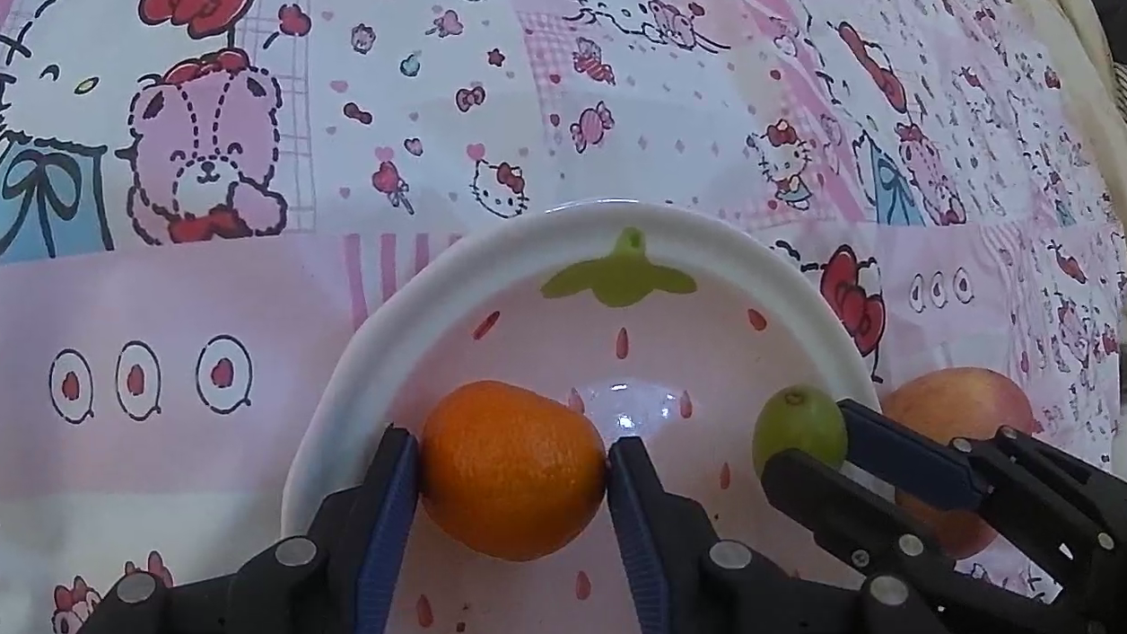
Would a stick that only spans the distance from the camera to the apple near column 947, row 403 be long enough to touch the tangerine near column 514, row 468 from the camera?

yes

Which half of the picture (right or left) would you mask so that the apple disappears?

right

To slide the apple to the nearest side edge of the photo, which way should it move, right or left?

right

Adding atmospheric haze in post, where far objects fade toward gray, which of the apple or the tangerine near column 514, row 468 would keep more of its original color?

the tangerine

